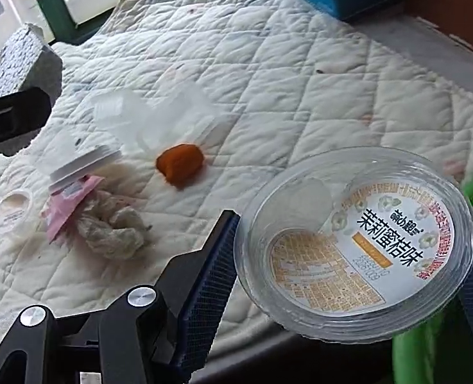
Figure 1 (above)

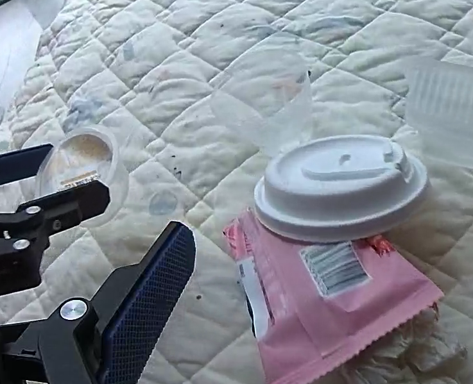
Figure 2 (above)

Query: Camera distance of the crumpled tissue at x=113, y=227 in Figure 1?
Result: 34.1 centimeters.
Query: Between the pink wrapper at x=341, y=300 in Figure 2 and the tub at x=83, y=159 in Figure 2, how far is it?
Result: 17.4 centimeters.
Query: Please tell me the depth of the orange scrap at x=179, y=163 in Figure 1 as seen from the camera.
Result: 38.2 centimeters.
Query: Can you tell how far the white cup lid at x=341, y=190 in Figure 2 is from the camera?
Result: 16.9 centimeters.
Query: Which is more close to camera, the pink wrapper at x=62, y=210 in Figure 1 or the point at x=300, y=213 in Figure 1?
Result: The point at x=300, y=213 in Figure 1.
